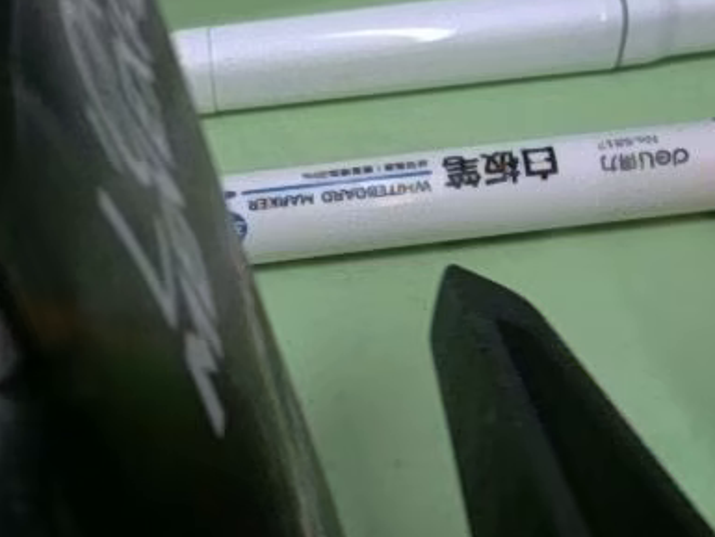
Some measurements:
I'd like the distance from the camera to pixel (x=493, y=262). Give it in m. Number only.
0.232
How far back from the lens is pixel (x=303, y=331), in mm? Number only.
217
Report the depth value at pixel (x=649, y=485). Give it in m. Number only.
0.115
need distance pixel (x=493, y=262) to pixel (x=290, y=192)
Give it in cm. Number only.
4.0
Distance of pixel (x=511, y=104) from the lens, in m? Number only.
0.266
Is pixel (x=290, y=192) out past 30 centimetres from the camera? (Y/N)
N.
